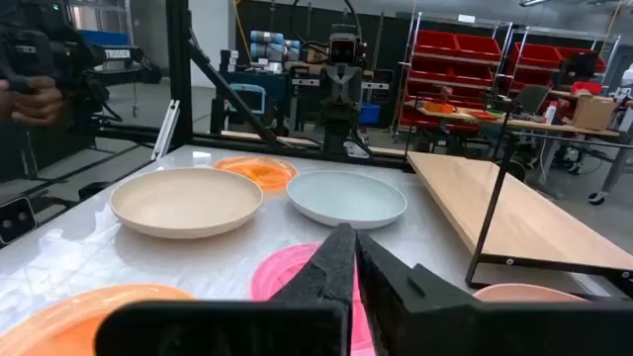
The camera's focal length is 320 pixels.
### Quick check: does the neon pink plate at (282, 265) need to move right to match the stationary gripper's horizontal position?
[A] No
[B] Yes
B

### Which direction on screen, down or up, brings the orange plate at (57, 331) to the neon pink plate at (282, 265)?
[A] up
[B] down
A

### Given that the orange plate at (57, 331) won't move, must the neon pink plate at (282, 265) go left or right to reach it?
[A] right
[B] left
B

